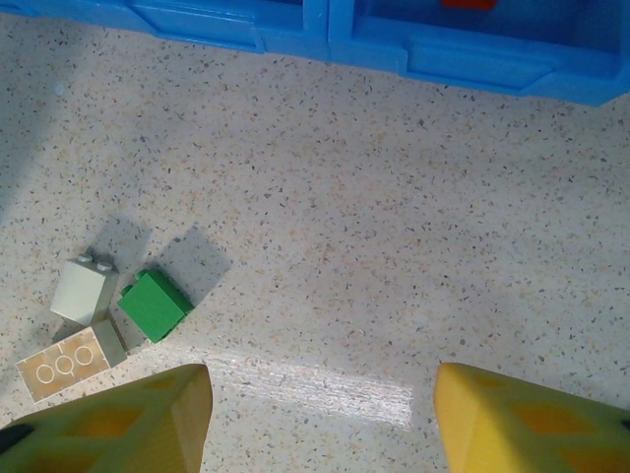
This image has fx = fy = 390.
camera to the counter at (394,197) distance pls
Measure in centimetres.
Approximately 25.1 centimetres

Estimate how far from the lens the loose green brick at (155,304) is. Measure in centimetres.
Approximately 25.6 centimetres

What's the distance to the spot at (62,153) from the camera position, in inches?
Approximately 10.8 inches

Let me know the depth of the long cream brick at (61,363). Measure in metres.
Approximately 0.258 metres

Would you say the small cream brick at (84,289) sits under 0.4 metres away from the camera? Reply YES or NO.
YES

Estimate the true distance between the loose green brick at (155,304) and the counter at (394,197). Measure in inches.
Approximately 6.8 inches

